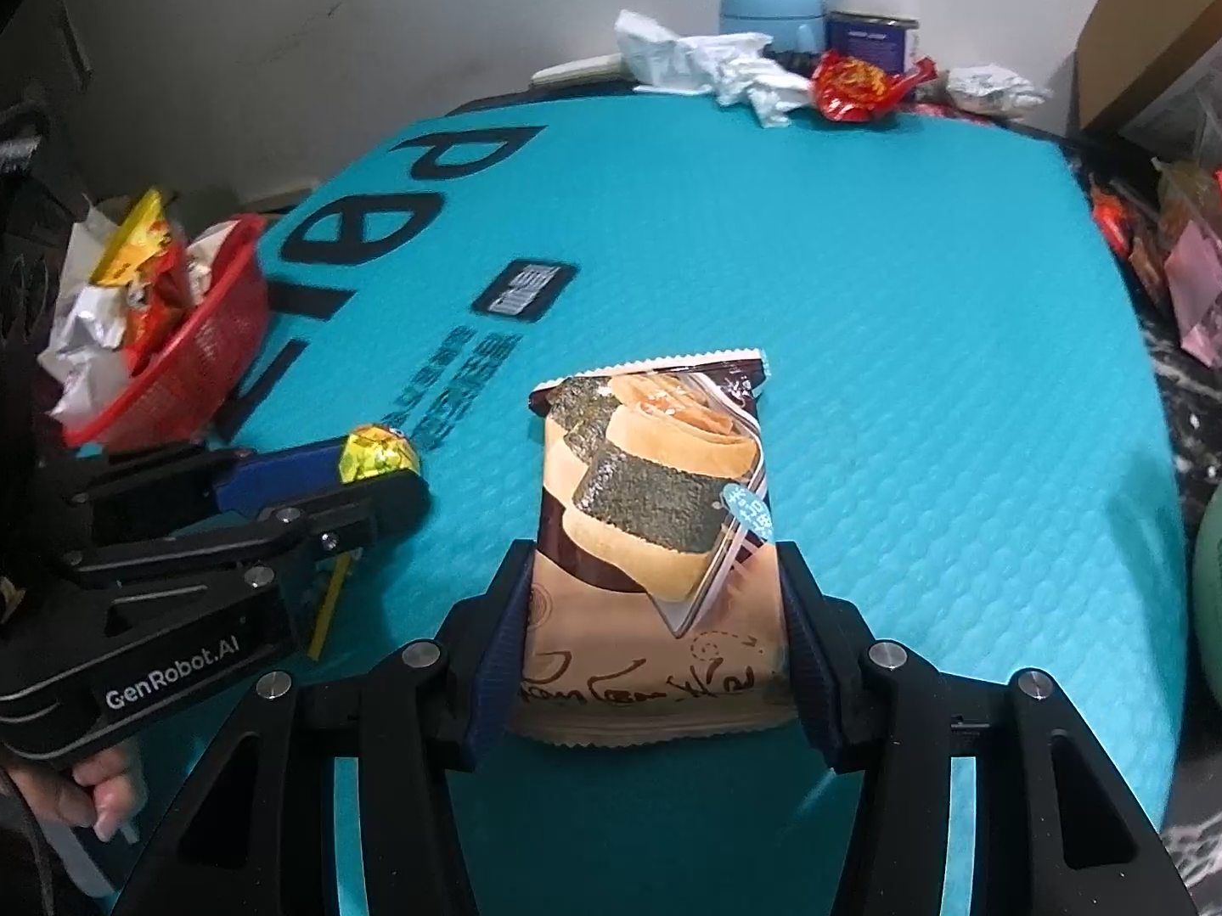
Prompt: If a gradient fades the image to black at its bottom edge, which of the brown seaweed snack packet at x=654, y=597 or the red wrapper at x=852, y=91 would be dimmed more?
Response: The brown seaweed snack packet.

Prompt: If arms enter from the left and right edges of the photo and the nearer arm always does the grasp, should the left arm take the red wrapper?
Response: No.

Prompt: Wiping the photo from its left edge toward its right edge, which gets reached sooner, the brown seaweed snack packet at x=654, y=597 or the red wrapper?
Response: The brown seaweed snack packet.

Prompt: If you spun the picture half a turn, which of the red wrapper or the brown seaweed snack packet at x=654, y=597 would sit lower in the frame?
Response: The red wrapper.

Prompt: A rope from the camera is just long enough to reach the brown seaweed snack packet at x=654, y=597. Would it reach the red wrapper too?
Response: No.

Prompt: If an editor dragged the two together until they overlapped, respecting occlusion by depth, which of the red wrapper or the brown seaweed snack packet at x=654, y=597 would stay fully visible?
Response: The brown seaweed snack packet.

